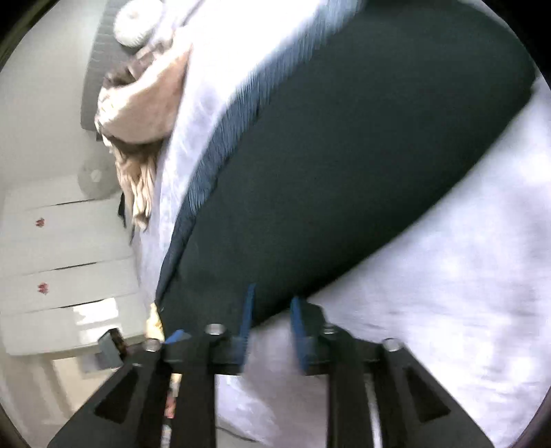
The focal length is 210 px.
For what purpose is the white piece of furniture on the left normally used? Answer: It is normally used for storing clothing or other household items in its drawers.
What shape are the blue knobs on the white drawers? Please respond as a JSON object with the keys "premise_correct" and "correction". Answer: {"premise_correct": false, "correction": "The knobs on the white drawers are red, not blue, and they appear small and roughly round."}
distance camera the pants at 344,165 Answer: It's roughly 84 millimetres from the lens.
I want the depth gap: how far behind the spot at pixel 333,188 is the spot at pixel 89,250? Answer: The gap is 1436 millimetres.
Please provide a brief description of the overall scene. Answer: The photograph shows an indoor room, seen at a tilted angle, with a dark piece of fabric lying on a pale, soft surface that resembles bedding. A bundle of beige cloth and a white piece of furniture with drawers are visible on the left. Black gripper jaws extend into the view from the bottom edge.
